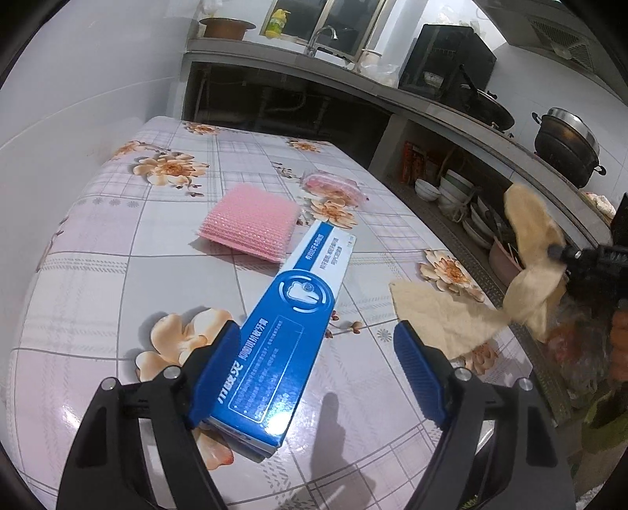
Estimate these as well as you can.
Width-wise, the blue toothpaste box comes in at 0.043m.
Measured from the camera, the farther of the beige cloth located at (452, 323) and the blue toothpaste box is the beige cloth.
The blue toothpaste box located at (284, 330) and the beige cloth located at (452, 323) sit about 0.211m from each other.
